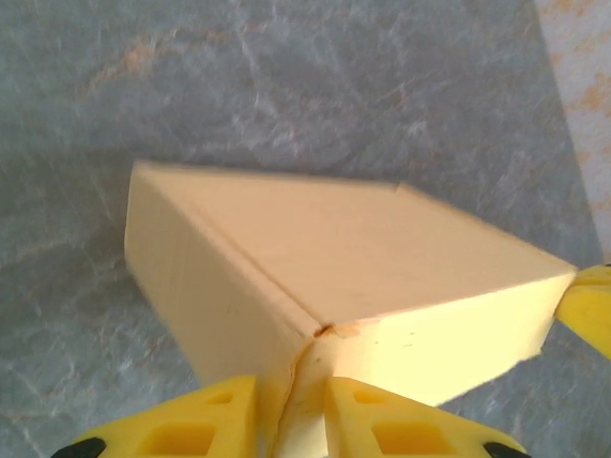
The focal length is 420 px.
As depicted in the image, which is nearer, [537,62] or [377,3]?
[377,3]

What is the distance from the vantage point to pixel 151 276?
0.141 meters

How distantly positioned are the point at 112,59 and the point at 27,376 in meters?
0.128

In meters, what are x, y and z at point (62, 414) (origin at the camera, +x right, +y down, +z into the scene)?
(-0.082, 0.063, 0.137)

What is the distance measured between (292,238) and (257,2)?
174mm

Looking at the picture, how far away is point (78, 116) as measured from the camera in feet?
0.527

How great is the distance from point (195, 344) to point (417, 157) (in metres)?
0.238

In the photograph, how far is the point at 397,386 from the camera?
11.2cm

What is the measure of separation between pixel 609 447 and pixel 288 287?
1.670ft

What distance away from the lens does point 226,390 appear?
0.081 metres

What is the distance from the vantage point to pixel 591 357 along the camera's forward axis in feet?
1.482

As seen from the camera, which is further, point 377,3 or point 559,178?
point 559,178

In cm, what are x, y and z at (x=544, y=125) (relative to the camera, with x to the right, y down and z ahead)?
(27.5, -11.9, 49.8)

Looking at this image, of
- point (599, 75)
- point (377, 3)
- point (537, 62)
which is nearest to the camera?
point (377, 3)

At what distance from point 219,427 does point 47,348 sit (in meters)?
0.103

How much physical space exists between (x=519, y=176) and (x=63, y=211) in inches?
16.09

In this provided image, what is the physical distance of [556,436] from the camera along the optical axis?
0.364 metres

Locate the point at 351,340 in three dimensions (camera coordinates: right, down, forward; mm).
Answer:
(10, 24, 89)

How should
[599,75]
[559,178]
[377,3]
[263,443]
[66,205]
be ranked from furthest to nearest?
[599,75], [559,178], [377,3], [66,205], [263,443]

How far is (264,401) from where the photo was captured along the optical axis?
0.295 ft

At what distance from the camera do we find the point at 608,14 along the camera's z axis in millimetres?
558

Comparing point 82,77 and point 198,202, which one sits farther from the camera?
point 82,77

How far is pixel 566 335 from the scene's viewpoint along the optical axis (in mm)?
421
